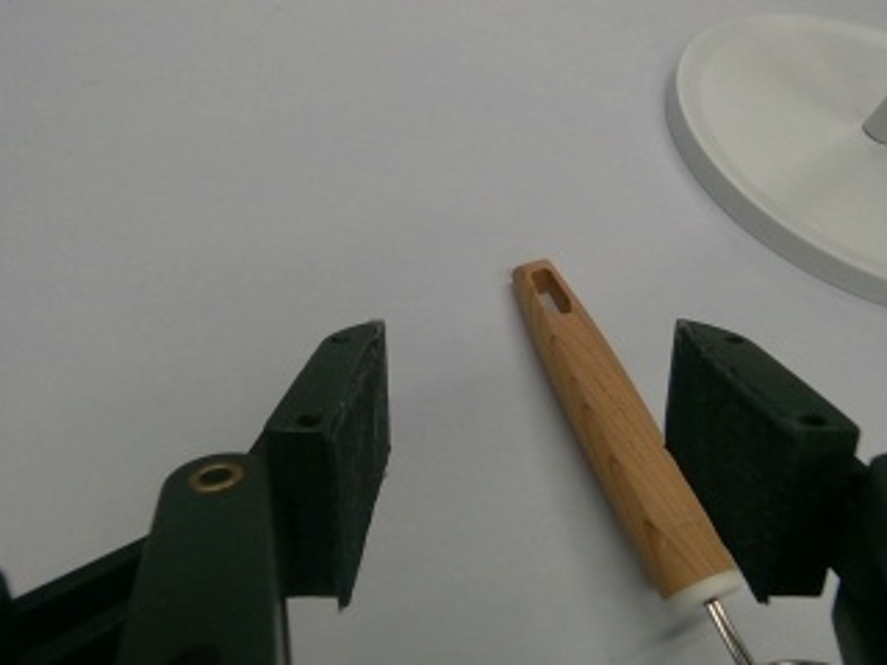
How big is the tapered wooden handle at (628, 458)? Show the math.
Real size ≈ 11.5 cm
Opposite edges: (521, 266), (708, 599)
Size in pixels = √((708 − 521)² + (599 − 266)²) = 382 px
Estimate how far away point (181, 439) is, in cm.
17.5
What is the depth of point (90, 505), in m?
0.16
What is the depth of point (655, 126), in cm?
28.5
